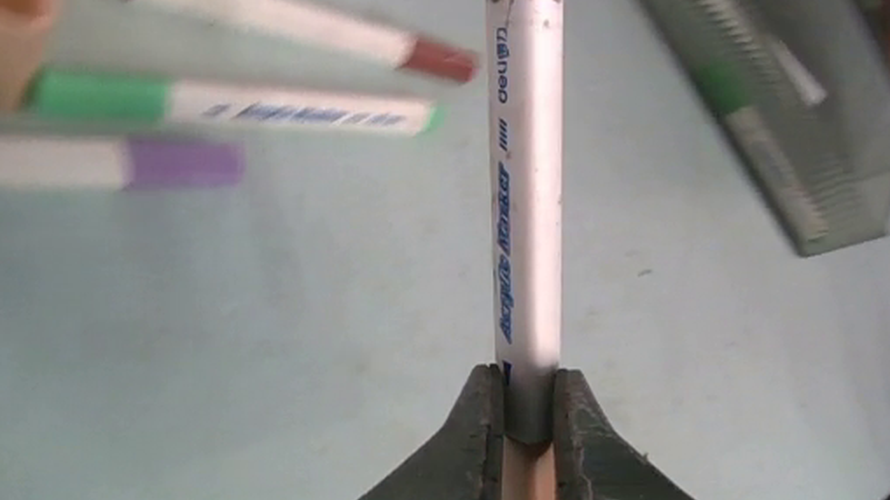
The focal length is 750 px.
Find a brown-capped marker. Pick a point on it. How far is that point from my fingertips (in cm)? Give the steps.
Where the fingertips would meet: pixel (538, 384), depth ≈ 14.9 cm
Brown-capped marker: pixel (527, 170), depth ≈ 12.6 cm
Ahead = object depth - fingertip depth = 12.6 - 14.9 = -2.3 cm
Right of the fingertips ≈ -0.2 cm
Down from the fingertips ≈ -3.9 cm
Total distance = √(ahead² + right² + down²) = √((-2.3)² + (-0.2)² + (-3.9)²) = 4.5 cm
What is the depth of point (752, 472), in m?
0.35
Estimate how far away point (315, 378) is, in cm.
21.8
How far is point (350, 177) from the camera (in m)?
0.24
